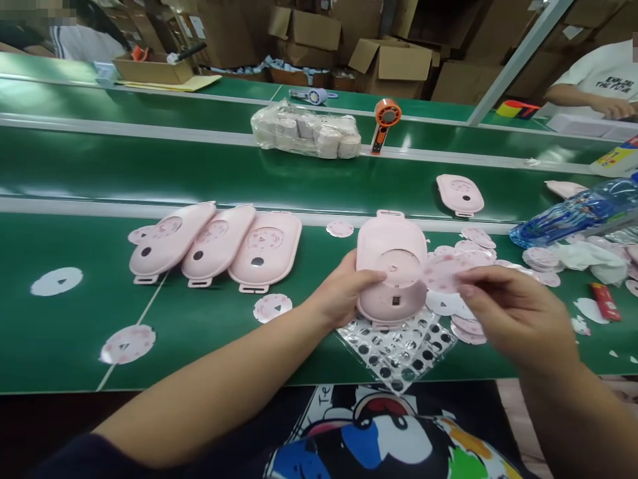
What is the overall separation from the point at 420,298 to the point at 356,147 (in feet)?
1.62

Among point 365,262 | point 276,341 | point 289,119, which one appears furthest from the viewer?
point 289,119

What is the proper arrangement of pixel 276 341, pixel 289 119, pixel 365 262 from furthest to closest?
1. pixel 289 119
2. pixel 365 262
3. pixel 276 341

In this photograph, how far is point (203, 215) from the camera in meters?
0.36

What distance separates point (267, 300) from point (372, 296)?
0.512 ft

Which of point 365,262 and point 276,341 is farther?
point 365,262

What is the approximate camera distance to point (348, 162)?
22.92 inches

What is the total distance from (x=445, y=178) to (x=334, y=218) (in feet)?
1.05

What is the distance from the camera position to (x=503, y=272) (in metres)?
0.15

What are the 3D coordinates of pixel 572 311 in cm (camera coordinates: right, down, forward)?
(41.8, 15.8, 29.2)

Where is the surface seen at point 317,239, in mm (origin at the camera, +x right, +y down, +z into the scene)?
(-1, -1, 378)

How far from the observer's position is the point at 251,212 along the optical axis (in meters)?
0.36

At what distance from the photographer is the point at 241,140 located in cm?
56.3

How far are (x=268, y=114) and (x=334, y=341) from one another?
2.032ft

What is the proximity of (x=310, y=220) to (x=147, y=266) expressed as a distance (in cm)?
25.6

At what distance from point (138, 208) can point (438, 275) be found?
0.52 m

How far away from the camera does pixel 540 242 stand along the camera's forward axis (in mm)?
338

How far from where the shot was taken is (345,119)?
53.5 cm

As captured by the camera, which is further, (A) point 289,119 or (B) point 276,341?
(A) point 289,119

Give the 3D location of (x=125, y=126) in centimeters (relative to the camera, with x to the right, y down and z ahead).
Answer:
(-44.1, -34.5, 54.6)

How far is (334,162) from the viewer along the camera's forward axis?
1.935 ft

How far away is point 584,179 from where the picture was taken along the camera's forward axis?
609 millimetres
